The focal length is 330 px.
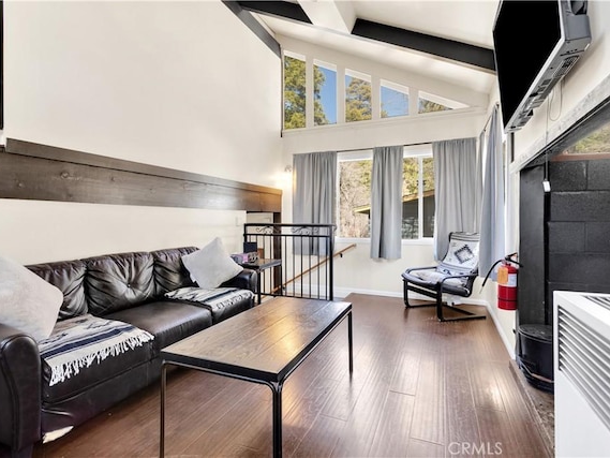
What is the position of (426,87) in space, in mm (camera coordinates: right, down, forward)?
(1766, -2071, 4851)

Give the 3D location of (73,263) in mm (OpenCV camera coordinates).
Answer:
(-1751, 259, 2410)

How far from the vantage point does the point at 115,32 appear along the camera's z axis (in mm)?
2842

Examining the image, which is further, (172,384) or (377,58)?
(377,58)

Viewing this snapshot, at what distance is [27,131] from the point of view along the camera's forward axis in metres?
2.23

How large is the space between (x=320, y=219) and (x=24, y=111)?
3.97 m

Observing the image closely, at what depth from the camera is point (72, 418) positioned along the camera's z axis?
5.44 feet

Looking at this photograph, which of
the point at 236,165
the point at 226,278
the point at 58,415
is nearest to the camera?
the point at 58,415

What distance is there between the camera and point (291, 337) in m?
1.79

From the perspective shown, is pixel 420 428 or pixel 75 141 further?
pixel 75 141

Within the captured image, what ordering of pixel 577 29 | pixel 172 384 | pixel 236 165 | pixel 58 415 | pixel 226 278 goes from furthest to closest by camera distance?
pixel 236 165 > pixel 226 278 > pixel 172 384 > pixel 58 415 > pixel 577 29

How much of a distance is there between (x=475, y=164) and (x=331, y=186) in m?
2.08

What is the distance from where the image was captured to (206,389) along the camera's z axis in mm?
2270

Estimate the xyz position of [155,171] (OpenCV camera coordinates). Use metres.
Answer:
(-1.51, -0.59, 3.26)

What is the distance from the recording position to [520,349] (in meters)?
2.39

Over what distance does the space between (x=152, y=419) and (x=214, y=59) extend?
395 cm

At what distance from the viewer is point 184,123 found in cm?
365

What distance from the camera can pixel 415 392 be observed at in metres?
2.28

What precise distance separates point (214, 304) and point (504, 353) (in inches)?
102

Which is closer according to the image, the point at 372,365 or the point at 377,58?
the point at 372,365

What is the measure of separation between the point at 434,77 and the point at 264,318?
436cm

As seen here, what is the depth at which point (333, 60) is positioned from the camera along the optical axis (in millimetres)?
5340

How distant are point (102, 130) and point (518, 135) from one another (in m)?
3.49
